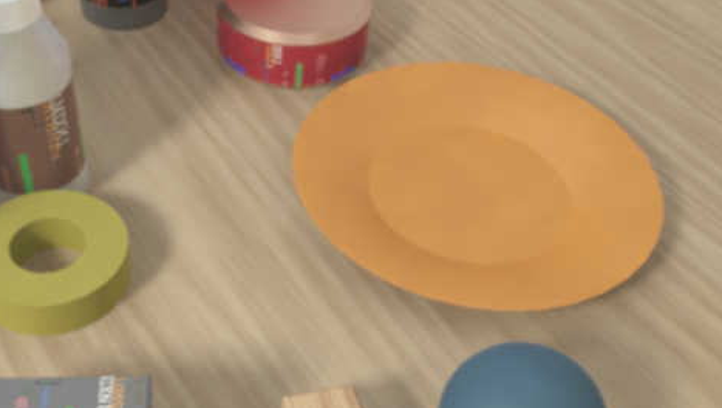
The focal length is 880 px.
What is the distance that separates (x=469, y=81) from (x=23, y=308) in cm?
26.1

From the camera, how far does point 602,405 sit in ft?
0.976

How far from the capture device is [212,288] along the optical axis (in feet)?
1.232

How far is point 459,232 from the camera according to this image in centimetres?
41.1

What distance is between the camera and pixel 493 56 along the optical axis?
1.719 ft

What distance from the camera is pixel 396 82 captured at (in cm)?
47.2

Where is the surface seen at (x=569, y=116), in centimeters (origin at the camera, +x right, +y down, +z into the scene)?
(10.5, -4.4, 46.6)

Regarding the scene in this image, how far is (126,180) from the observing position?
41.8cm

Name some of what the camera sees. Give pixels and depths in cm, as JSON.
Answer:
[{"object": "can", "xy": [292, 23], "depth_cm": 46.5}, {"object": "bottle", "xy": [17, 85], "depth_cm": 34.4}]

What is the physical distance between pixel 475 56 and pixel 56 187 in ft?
0.836

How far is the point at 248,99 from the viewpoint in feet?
1.551

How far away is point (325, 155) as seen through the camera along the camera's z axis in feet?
1.399

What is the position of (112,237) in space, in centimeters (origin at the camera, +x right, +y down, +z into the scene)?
(-10.5, 1.4, 36.5)
